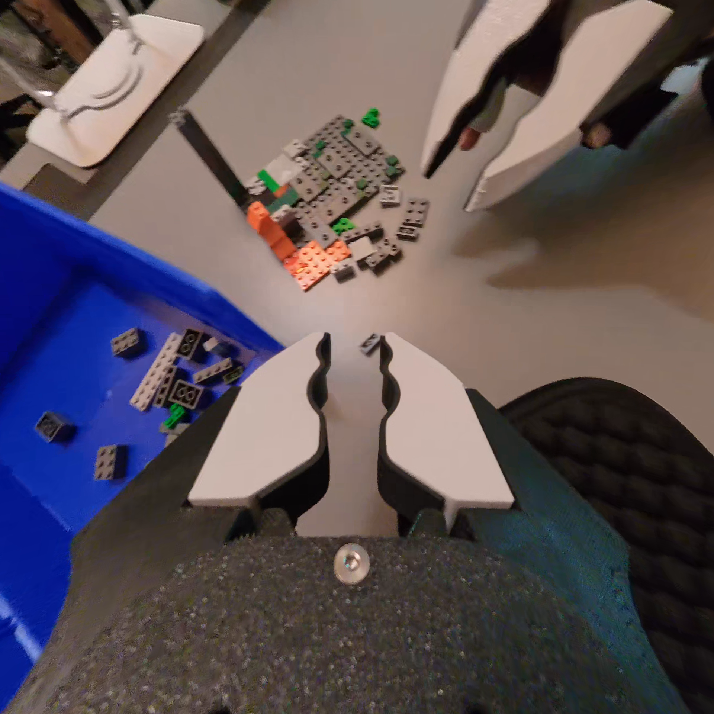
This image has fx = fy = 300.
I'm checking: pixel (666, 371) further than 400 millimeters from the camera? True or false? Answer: False
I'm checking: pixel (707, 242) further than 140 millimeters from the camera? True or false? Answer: True
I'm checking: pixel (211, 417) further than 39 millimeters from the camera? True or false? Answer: True
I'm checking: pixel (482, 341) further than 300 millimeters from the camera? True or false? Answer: False
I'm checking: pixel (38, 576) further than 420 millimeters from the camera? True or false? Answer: False
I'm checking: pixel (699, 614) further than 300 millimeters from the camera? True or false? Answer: False
